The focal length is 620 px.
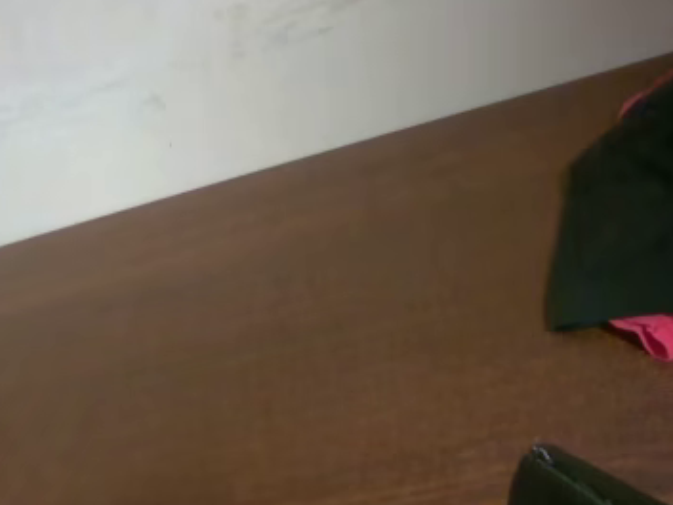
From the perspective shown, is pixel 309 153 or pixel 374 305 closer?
pixel 374 305

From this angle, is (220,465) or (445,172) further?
(445,172)

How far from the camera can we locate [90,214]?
624 millimetres

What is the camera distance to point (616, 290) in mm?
361

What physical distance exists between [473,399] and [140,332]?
9.20 inches

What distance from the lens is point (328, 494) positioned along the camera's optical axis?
0.290m

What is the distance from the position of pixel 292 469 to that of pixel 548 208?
26.3 cm

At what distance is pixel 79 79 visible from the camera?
21.88 inches

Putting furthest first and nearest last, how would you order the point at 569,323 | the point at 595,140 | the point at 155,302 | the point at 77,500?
the point at 595,140 > the point at 155,302 > the point at 569,323 > the point at 77,500

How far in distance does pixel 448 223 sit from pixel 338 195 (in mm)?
113

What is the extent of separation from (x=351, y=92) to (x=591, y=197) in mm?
257

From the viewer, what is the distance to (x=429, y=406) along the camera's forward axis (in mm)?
324

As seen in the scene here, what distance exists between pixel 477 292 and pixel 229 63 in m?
0.329

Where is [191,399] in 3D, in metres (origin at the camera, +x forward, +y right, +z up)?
(0.362, -0.087, -0.088)

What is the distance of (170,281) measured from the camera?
0.481 m

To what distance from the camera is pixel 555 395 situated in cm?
31.7

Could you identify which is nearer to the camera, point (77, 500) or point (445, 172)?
point (77, 500)

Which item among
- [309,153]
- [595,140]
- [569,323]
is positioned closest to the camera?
[569,323]

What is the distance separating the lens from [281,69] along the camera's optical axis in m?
0.590

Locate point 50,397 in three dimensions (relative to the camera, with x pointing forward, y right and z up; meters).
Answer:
(0.390, -0.191, -0.098)

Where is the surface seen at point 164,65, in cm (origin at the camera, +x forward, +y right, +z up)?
(56.6, -16.2, 17.8)

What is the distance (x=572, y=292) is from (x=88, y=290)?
36.0 cm

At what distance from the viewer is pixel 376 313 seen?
0.398m
